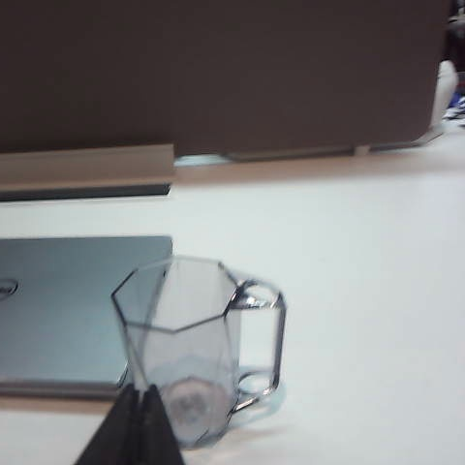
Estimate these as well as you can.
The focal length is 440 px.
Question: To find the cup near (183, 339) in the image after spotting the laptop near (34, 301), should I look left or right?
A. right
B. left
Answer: A

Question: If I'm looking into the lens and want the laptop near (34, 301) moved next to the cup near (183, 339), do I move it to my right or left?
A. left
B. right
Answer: A

